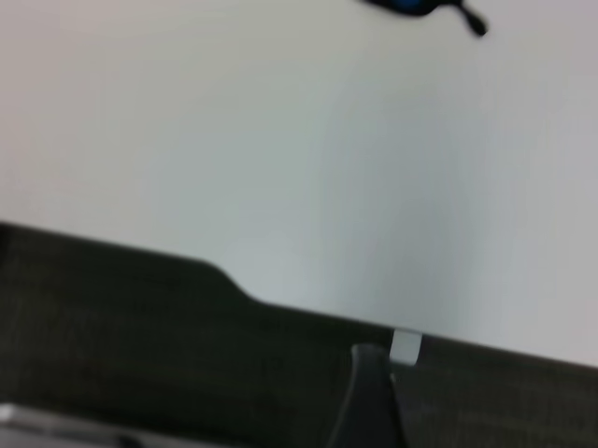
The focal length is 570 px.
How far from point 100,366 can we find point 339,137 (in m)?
1.15

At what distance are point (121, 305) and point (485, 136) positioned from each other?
1.16m

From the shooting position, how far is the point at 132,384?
143.3cm

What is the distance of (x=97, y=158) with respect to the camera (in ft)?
1.68

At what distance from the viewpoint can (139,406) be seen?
4.670 ft

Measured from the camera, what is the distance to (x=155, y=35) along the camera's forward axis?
53.3 cm

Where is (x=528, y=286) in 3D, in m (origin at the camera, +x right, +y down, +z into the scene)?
(0.201, 0.049, 0.491)

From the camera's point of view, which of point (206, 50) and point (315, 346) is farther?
point (315, 346)

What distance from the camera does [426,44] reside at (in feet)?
1.75

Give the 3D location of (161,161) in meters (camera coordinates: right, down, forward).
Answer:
(-0.119, -0.060, 0.510)

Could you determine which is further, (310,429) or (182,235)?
(310,429)

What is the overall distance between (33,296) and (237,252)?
1.17 meters

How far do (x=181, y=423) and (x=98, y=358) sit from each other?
26.6 centimetres

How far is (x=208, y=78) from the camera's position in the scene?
526 millimetres

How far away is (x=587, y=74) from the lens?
0.53m

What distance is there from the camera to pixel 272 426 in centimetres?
141.4

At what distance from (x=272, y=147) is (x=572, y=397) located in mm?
1237

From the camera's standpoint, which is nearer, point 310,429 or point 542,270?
point 542,270

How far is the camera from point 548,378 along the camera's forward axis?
1.41 m

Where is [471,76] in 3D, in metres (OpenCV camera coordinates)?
(0.164, -0.141, 0.528)

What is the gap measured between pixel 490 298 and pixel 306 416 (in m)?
1.02
